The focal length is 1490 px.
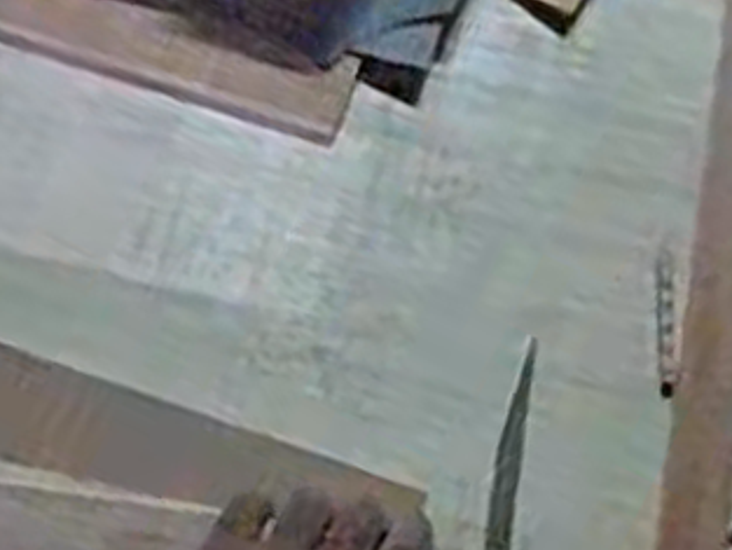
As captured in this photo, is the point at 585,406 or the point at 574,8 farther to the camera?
the point at 574,8

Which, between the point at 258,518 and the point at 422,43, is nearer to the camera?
the point at 258,518

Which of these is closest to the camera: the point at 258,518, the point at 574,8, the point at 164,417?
the point at 258,518

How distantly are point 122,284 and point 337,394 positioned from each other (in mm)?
121

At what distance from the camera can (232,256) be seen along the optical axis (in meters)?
0.76

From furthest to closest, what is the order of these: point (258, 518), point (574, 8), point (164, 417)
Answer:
point (574, 8) → point (164, 417) → point (258, 518)

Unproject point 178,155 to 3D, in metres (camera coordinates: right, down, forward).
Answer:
(-0.096, -0.061, 0.769)

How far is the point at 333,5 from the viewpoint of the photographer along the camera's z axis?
78.6 cm

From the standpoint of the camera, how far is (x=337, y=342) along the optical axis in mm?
745

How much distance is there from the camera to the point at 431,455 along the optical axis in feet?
2.37

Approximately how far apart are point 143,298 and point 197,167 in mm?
75

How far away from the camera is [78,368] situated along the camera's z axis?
72.2 centimetres

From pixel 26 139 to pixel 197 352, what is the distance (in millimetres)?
142

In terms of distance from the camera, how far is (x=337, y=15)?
787 mm

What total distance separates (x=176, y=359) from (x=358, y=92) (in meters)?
0.17

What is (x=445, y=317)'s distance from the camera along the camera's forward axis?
0.75 metres

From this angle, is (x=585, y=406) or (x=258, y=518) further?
(x=585, y=406)

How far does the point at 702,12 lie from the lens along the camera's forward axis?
2.665ft

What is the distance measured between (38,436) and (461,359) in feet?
0.69

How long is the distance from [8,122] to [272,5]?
149mm

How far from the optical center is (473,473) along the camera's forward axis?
0.72m

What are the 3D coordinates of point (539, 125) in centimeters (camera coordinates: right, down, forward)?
(8.9, -7.7, 78.2)

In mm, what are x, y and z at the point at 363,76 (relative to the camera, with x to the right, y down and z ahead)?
(-2, -103, 786)
